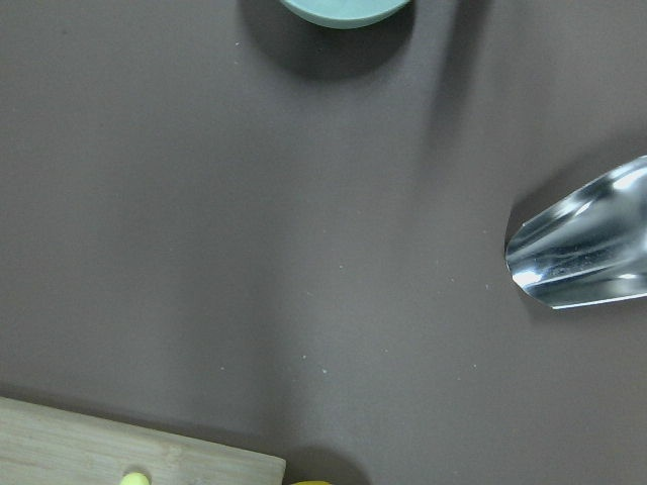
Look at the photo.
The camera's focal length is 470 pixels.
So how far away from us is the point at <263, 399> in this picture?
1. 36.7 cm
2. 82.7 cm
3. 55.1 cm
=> 1
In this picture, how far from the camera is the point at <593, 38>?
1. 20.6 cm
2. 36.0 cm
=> 2
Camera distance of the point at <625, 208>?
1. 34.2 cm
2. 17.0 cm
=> 1
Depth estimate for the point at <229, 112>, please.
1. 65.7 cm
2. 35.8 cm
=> 2
